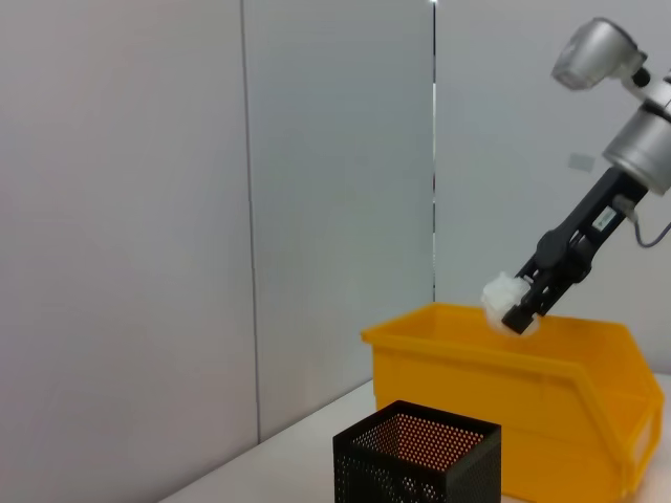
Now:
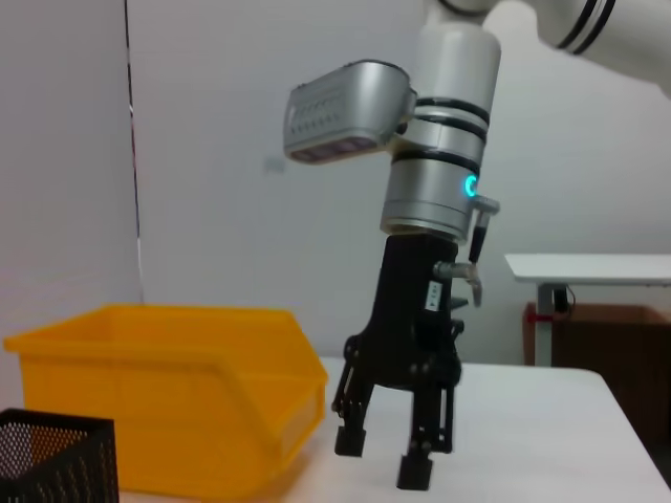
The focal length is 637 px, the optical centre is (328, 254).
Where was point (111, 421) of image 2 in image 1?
[499, 426]
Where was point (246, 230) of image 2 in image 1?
[544, 230]
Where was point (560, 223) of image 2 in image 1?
out of view
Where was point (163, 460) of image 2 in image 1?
[503, 460]
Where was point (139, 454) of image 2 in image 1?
hidden
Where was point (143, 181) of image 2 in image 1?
[440, 181]
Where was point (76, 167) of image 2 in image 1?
[390, 171]
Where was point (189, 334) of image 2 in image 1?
[511, 339]
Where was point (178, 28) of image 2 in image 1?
[485, 31]
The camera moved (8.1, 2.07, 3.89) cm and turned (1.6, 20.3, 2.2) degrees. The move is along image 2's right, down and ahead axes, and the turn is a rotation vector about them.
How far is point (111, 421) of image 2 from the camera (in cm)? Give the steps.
In image 1: (499, 426)
Lens distortion: small
With the camera's turn undone = (499, 426) rotated by (-1.6, -20.3, -2.2) degrees = (276, 437)
Disparity in x = 276 − 111 = 165 px
Pixels from centre = 276 − 328 = -52 px
Depth = (focal length × move right − pixels from centre × move ahead) / disparity = (637 × 8.1 − (-52) × 3.89) / 165 = (5159.7 − (-202.28)) / 165 = 5361.98 / 165 = 32.5 cm
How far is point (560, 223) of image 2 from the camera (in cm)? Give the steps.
In image 1: out of view, so can't triangulate
Estimated depth ≈ 258.5 cm
